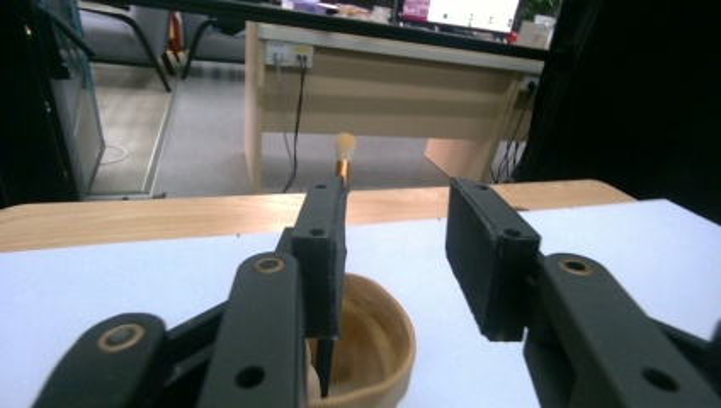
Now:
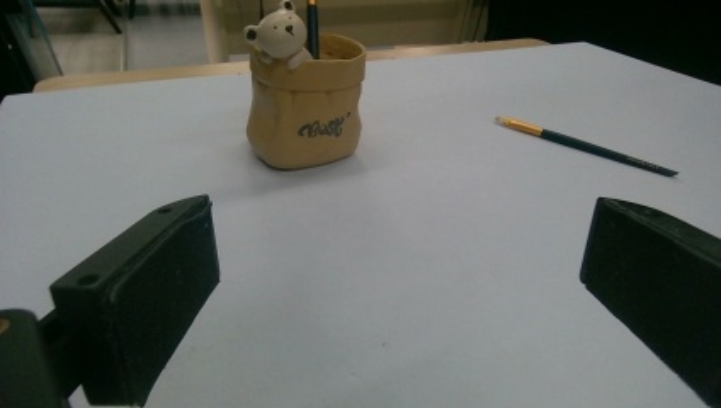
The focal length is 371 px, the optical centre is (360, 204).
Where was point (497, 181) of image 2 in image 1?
out of view
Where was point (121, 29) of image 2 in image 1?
[171, 88]
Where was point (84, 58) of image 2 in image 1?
[129, 112]
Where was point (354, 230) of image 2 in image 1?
out of view
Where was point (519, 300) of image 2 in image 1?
out of view
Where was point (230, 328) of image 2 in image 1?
out of view
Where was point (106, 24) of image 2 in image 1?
[158, 82]
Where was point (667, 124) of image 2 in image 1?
out of view
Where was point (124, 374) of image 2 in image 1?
on the gripper
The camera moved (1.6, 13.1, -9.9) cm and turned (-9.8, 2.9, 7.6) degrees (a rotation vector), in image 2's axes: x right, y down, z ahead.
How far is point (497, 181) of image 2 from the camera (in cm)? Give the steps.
Match in image 1: out of view, so can't triangulate
Depth ≈ 27.8 cm
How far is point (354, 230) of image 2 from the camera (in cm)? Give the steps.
Match in image 1: out of view, so can't triangulate
Depth ≈ 22.3 cm
